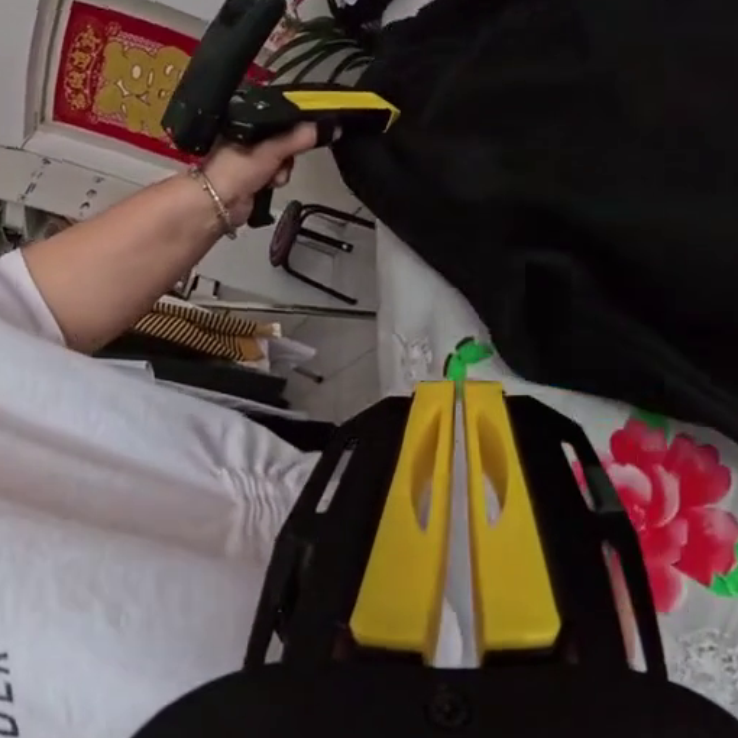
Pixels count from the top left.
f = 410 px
<question>Seen from the camera, which is farther off, point (695, 471) or point (333, 583)? Reply in plain English.</question>
<answer>Looks like point (695, 471).</answer>
<question>What's the depth of point (533, 336) in this frame? Reply in plain English.</question>
<answer>It's about 7.6 in away.</answer>
<question>From the viewpoint of this shot, is point (268, 165) under 8.7 in away? (Y/N)</question>
<answer>N</answer>
<question>Is point (479, 350) at a shallower depth than point (358, 287)? (Y/N)</question>
<answer>Y</answer>
<question>What's the as-the-crow-flies distance from point (358, 287) to point (695, 471)? Reply in plain English.</question>
<answer>About 87.0 in, straight-line.</answer>
<question>What's the distance to point (732, 562) from the camera position? Reply in plain English.</question>
<answer>Roughly 4.1 in from the viewpoint.</answer>
